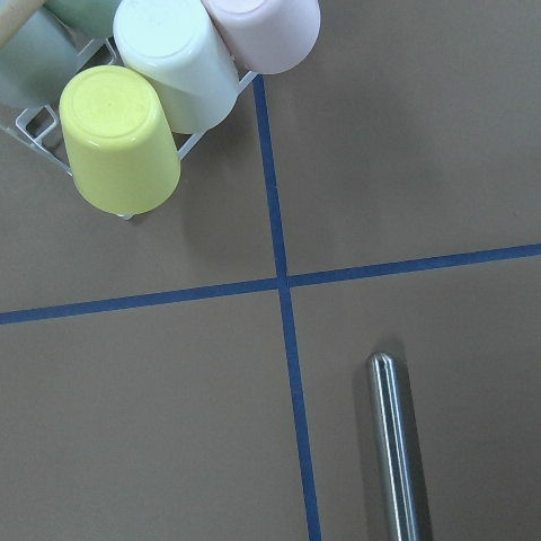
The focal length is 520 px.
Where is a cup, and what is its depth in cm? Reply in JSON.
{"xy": [116, 134], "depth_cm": 30.4}
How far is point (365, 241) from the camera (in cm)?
45.1
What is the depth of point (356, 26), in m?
0.472
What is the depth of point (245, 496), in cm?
43.0
